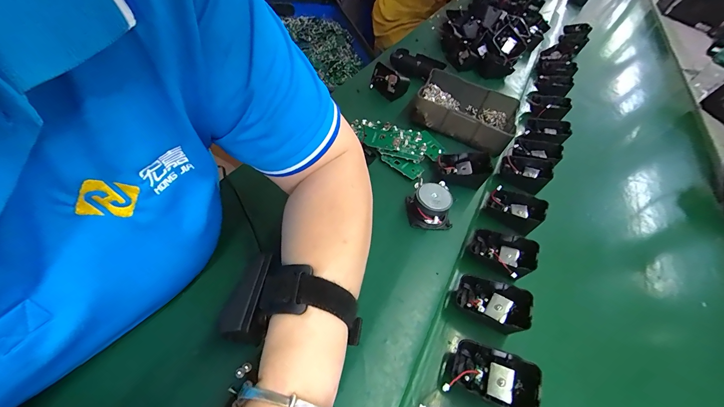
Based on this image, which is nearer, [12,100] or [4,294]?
[12,100]

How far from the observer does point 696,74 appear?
2.851 feet

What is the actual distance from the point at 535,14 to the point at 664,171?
58.0 centimetres

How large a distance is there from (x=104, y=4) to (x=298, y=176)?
0.537ft

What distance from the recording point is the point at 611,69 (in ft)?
3.86

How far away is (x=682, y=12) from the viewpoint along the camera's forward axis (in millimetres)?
1399

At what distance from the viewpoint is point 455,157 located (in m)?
0.43

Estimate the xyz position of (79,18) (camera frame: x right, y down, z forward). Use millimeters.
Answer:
(-118, -77, 127)

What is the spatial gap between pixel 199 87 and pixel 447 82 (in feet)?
1.52

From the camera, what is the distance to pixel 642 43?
1145mm

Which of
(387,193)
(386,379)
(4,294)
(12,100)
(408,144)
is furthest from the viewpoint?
(408,144)

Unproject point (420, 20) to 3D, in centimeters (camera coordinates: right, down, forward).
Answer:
(20.8, -65.4, 108.8)

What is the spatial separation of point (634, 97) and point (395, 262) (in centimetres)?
129.0

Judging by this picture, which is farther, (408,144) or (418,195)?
(408,144)

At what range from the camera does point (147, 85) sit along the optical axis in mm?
164

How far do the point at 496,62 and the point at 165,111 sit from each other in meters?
0.67

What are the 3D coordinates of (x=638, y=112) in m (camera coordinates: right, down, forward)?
(0.995, -0.328, 1.099)

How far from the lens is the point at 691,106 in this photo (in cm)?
80.5

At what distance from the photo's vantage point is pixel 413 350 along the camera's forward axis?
11.33 inches

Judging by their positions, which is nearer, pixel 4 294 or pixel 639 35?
pixel 4 294

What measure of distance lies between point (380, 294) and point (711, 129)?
3.023 ft

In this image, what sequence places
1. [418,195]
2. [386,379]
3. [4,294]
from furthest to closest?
[418,195], [386,379], [4,294]

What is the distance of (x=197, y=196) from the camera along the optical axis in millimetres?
221
